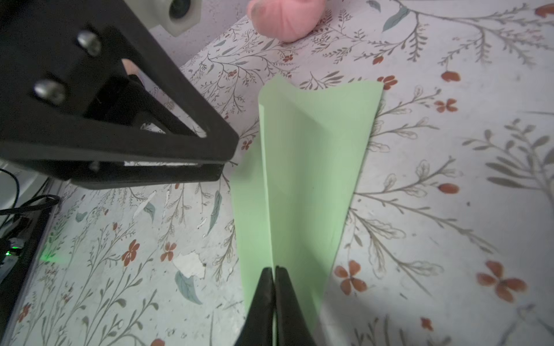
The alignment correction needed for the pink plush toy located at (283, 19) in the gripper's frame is 13 millimeters to the right and 130 millimeters up.
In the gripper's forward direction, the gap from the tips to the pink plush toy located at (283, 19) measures 211 millimeters.
